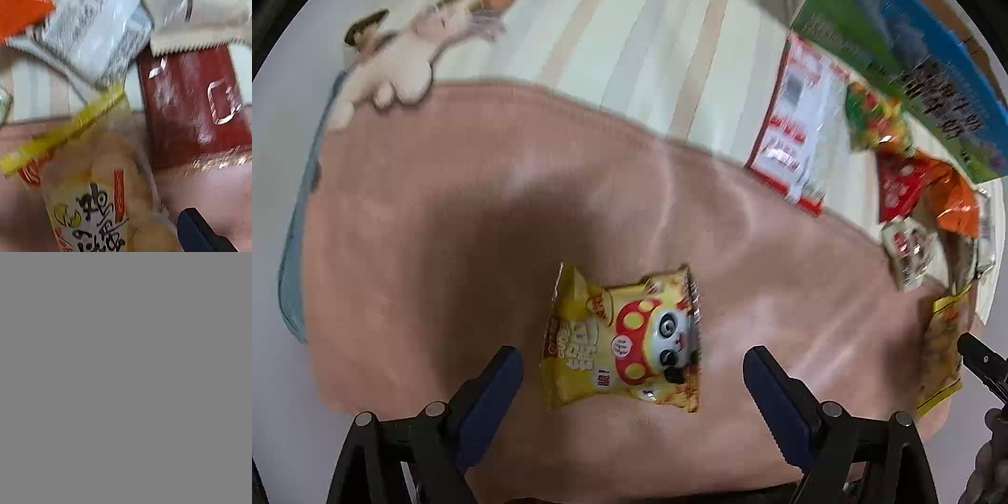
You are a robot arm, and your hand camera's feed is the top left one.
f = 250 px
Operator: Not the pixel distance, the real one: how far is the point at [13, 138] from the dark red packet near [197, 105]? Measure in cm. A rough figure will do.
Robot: 13 cm
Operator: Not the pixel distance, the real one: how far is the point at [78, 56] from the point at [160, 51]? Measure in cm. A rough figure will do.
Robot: 5 cm
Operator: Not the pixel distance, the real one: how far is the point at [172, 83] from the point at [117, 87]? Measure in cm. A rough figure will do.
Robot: 3 cm
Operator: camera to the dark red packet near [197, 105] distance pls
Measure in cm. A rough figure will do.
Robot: 15 cm
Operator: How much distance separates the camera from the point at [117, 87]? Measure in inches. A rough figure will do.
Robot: 6 in
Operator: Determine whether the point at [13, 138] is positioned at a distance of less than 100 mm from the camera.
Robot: no
